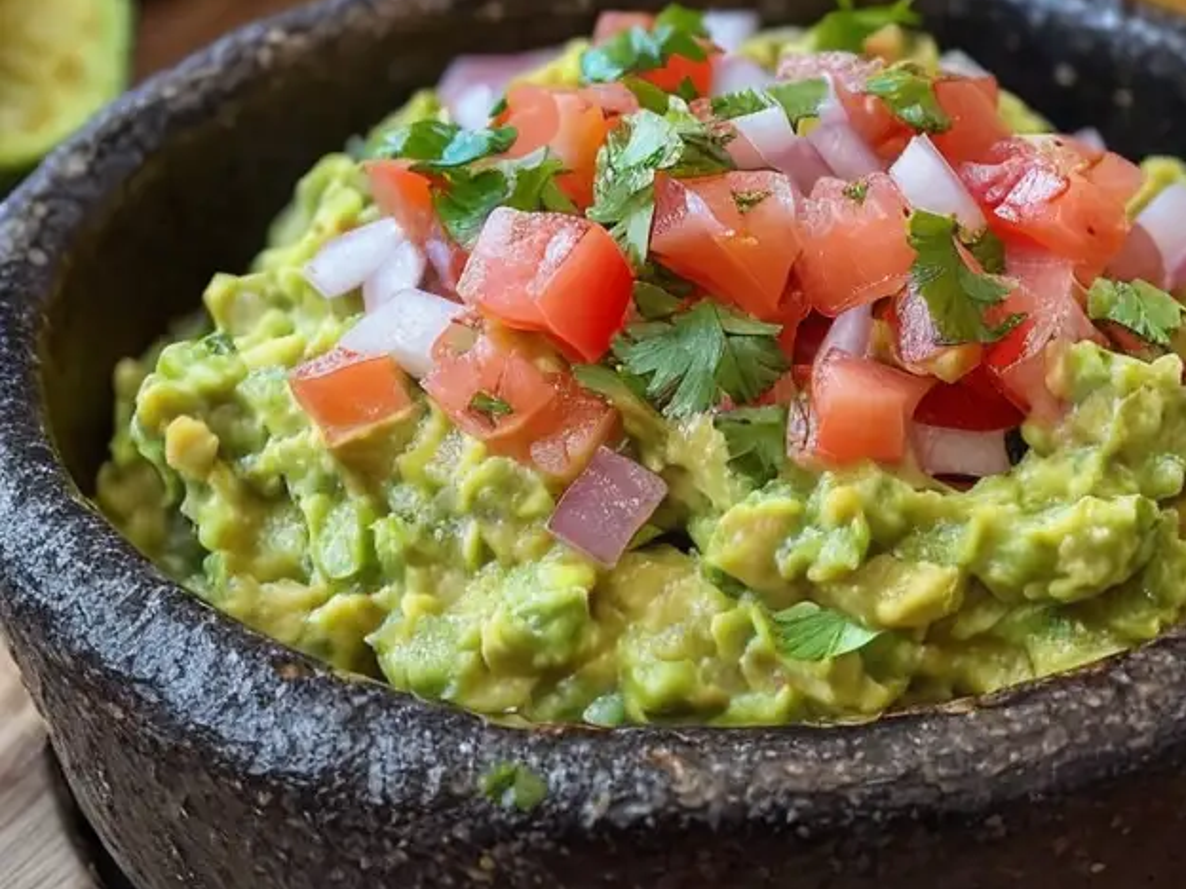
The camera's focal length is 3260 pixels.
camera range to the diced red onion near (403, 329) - 34.6 cm
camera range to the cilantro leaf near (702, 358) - 33.4 cm
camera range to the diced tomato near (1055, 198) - 35.4 cm
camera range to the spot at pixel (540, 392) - 33.5 cm
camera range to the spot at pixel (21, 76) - 47.2 cm
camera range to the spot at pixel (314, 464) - 34.1 cm
